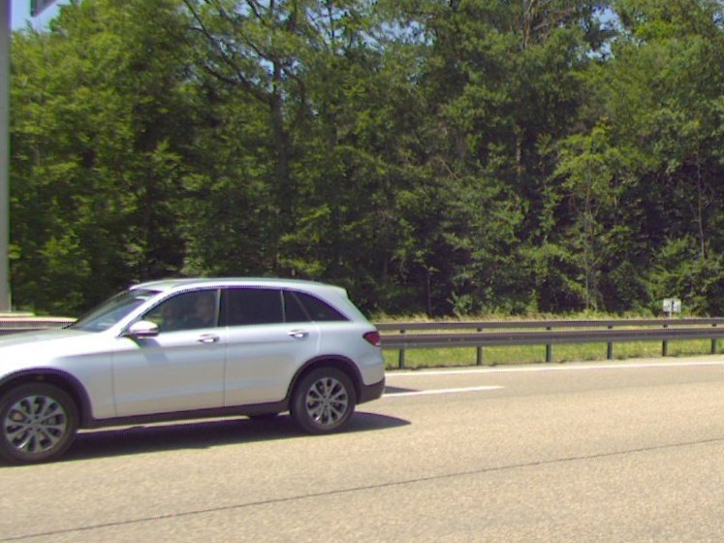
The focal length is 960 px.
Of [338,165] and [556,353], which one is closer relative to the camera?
[556,353]

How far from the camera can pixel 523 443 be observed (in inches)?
372

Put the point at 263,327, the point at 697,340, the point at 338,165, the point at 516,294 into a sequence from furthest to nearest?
the point at 338,165 > the point at 516,294 > the point at 697,340 > the point at 263,327

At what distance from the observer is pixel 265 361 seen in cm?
1031

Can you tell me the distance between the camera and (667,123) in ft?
178

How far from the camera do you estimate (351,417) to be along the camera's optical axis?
10792 millimetres

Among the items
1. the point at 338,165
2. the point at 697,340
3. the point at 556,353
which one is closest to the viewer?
the point at 556,353

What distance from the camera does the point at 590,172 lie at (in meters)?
56.7

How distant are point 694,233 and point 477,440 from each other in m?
50.4

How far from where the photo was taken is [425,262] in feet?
190

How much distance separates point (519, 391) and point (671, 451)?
5843mm

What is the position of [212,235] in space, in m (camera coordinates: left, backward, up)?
(7.63, -53.65, 1.83)

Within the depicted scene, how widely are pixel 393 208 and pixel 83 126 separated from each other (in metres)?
17.0

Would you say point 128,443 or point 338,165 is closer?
point 128,443

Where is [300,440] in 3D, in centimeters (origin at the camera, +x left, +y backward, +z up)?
(59, -1018, -168)

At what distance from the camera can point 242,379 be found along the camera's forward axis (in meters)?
10.2

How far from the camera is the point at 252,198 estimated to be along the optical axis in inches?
2103

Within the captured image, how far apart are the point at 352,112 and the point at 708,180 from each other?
2088 centimetres

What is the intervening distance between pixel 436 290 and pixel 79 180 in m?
22.1

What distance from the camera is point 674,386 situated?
595 inches

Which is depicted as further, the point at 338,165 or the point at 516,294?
the point at 338,165

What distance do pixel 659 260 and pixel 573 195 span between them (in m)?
6.45

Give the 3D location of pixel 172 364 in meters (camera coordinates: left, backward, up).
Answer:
(1.79, -9.85, -0.87)
